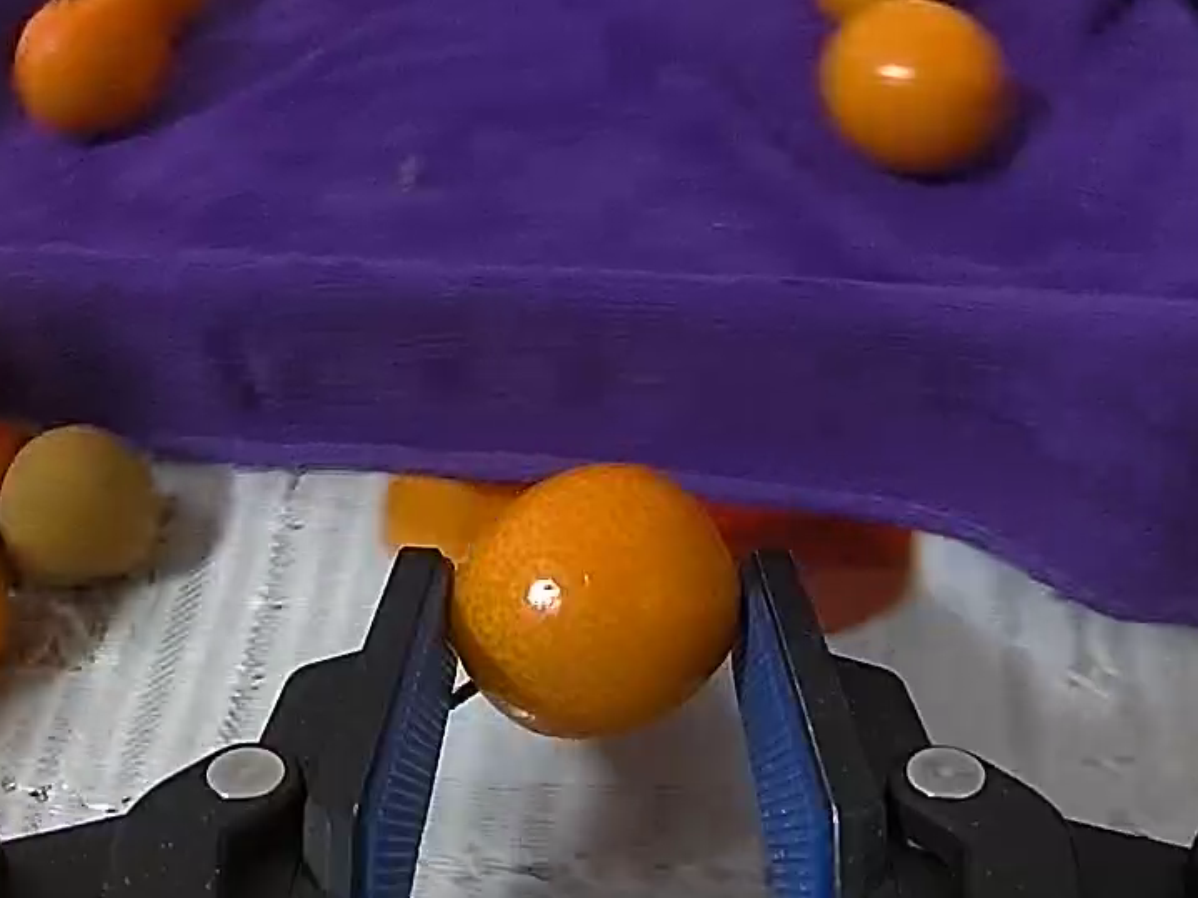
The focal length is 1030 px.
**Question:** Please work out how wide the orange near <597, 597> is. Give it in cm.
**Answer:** approximately 3.1 centimetres

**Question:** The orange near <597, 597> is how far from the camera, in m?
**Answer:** approximately 0.104 metres

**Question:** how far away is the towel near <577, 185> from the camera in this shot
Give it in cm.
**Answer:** approximately 20.4 centimetres

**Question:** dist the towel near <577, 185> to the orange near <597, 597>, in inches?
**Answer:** approximately 4.5 inches

